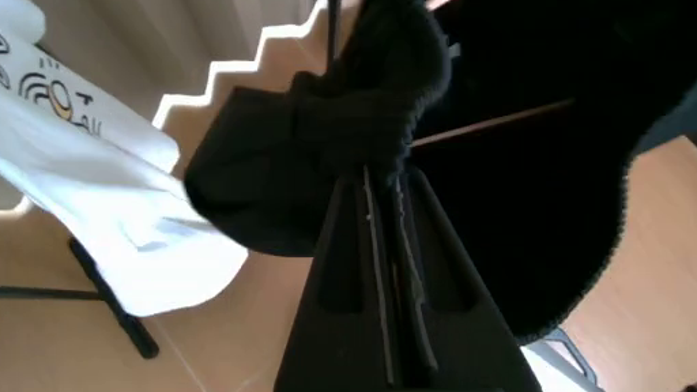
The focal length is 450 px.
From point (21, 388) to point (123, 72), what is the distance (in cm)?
87.3

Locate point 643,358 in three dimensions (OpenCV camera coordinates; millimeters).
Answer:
(832, 460, 1232)

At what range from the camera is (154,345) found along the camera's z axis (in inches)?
45.99

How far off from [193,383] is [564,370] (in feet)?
3.027

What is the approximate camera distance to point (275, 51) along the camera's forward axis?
1434mm

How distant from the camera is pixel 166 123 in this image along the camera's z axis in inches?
52.81

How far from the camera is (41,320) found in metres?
1.183

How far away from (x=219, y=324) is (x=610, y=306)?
3.682ft

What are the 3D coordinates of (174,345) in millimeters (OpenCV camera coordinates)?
(-473, 404, 1179)

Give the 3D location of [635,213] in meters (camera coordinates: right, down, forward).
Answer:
(0.892, 0.052, 1.364)

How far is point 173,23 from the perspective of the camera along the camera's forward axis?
1056 mm

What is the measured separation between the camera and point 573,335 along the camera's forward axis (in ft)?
4.094

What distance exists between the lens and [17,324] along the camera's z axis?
117.8 centimetres

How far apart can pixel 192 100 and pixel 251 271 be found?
572 mm

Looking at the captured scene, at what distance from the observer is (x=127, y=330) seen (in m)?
1.167

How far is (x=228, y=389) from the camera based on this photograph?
3.772 ft

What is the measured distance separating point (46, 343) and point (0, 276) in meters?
0.214

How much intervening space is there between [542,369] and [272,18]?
3.945 ft
